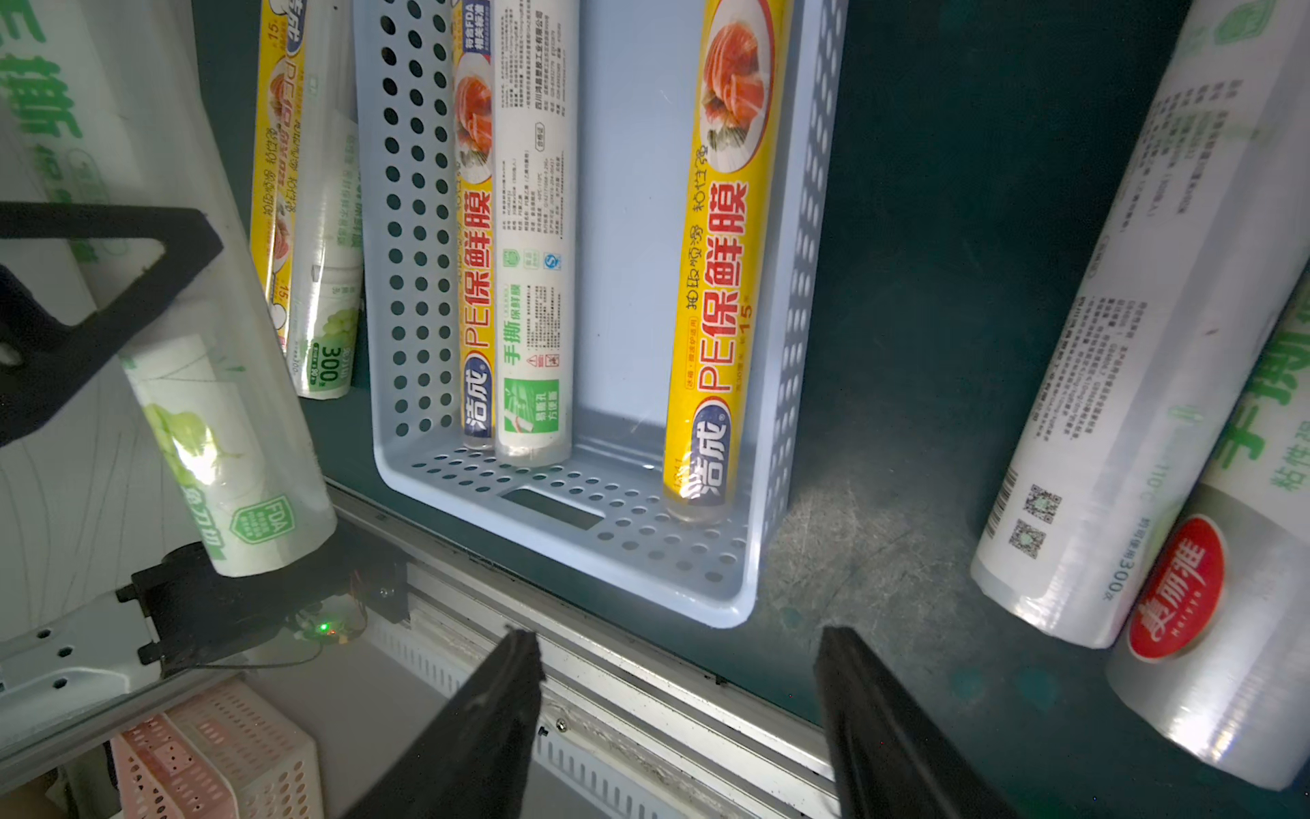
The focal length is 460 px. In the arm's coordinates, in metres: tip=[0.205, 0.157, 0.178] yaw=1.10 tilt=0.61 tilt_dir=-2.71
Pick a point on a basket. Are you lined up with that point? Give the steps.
Basket: pixel (688, 567)
Where the gripper would land if lowered straight down: (818, 475)
Error right in the image ~ -0.042 m
Error up in the image ~ -0.029 m
Image right, in the arm's axes = (cos(yaw), sin(yaw)) = (cos(1.10), sin(1.10)) = (0.454, 0.891)
Image up, in the arm's axes = (-sin(yaw), cos(yaw)) = (-0.891, 0.454)
Move = error right * image right + error up * image up = -0.042 * (0.454, 0.891) + (-0.029) * (-0.891, 0.454) = (0.007, -0.051) m
Goal = tip + move = (0.205, 0.157) + (0.007, -0.051) = (0.212, 0.106) m
Distance to move = sqrt(0.007**2 + (-0.051)**2) = 0.051 m
Lined up (within 0.02 m)? 0.051 >= 0.02, so no
